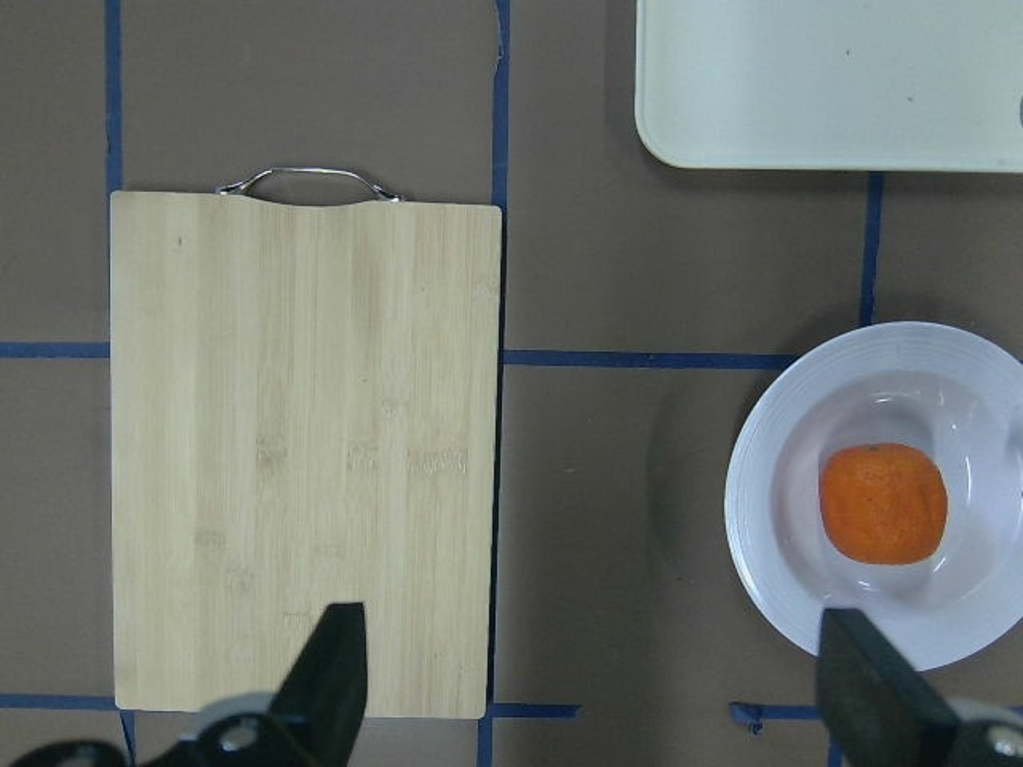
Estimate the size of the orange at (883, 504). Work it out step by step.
Actual size ≈ 7.1 cm
Edge pixels: (883, 445), (883, 563)
Size in the image = 563 - 445 = 118 px
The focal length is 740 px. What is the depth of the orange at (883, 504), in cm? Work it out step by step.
Depth = focal length · actual size / size in the image = 740 · 7.1 / 118 = 44.5 cm
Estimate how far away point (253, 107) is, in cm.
46.1
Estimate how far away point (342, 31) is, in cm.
45.8
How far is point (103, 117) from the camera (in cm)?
46.0
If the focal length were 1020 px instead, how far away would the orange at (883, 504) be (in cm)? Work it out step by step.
Depth = focal length · actual size / size in the image = 1020 · 7.1 / 118 = 61.4 cm
